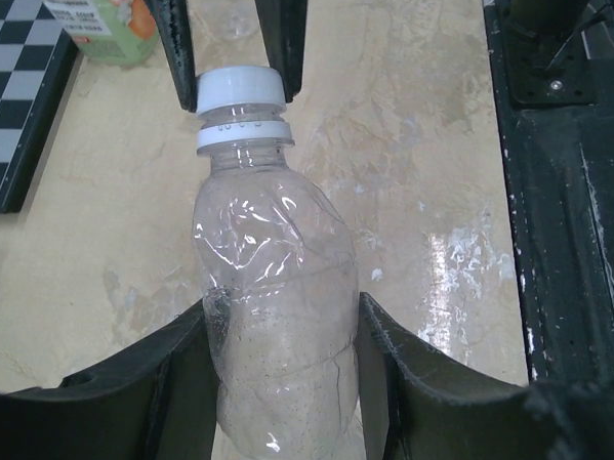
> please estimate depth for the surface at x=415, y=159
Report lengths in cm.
Around 35.1 centimetres
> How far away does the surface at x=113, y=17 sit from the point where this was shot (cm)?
Around 37.2 centimetres
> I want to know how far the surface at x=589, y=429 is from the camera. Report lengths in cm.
Around 3.1 centimetres
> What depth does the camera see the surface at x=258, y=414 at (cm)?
Around 10.6 centimetres
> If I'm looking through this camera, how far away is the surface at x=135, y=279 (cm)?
Around 33.5 centimetres
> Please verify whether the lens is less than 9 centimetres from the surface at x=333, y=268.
No
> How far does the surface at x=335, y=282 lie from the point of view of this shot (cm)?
Around 11.6 centimetres
